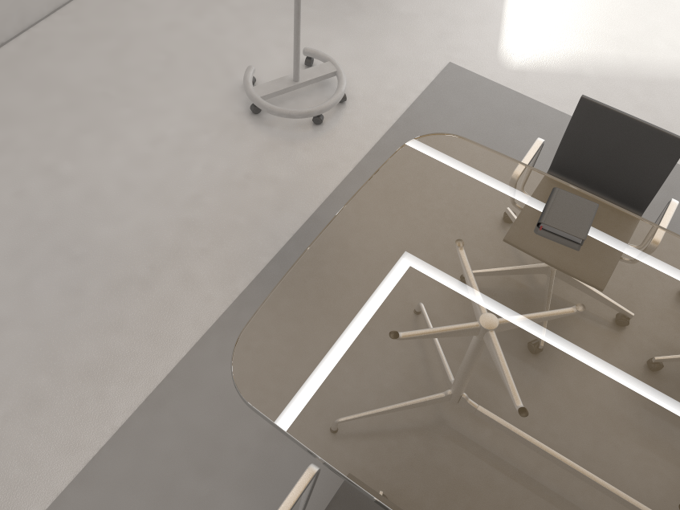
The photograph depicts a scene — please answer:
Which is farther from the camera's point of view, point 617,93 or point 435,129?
point 617,93

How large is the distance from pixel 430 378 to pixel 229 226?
4.92 feet

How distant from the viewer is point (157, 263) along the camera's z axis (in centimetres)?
314

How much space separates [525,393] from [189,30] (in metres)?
2.99

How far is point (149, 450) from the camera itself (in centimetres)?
264

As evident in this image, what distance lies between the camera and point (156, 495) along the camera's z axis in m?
2.55

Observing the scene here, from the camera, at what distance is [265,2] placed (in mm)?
4288

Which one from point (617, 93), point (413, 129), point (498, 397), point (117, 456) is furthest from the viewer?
point (617, 93)

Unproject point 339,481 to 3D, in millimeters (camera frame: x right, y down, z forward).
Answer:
(-3, 833, 2627)

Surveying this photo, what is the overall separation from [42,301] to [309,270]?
1365 mm

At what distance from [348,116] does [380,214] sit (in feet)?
4.74

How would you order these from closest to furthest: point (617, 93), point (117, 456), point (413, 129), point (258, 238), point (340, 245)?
point (340, 245), point (117, 456), point (258, 238), point (413, 129), point (617, 93)

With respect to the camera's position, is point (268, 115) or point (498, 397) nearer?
point (498, 397)

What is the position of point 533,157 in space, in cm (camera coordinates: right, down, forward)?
(74, -38, 276)

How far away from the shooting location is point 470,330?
220 cm

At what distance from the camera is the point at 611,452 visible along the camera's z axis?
200cm

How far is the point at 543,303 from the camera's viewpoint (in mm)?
2275

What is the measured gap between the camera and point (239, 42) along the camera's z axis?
4.06m

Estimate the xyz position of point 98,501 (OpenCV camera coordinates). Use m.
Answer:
(-0.86, 0.88, 2.53)

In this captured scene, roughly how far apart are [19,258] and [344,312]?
170cm

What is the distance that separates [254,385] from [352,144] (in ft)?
6.14

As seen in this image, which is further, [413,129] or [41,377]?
[413,129]

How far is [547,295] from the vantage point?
2.29m
